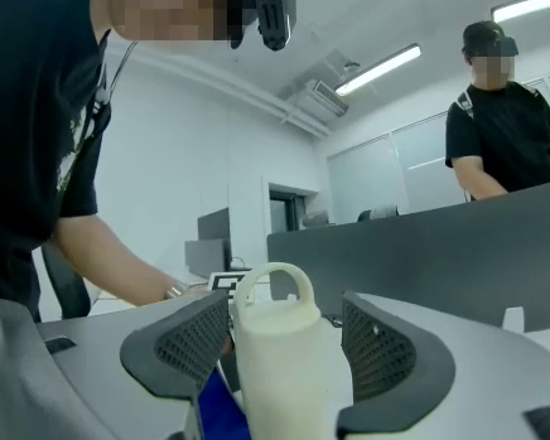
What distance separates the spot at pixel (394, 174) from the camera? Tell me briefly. Depth: 2.05 m.
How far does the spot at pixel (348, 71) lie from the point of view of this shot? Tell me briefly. 2.03 m.
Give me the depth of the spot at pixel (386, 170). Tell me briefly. Roughly 2.13 m from the viewpoint.
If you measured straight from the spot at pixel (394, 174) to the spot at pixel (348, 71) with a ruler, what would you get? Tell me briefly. Around 1.54 m, point to point.
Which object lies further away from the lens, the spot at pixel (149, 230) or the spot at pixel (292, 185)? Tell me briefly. The spot at pixel (292, 185) sits farther back.
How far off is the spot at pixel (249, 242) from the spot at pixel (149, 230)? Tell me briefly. Somewhere around 0.99 m.
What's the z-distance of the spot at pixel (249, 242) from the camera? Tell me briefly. Estimated at 2.05 m.
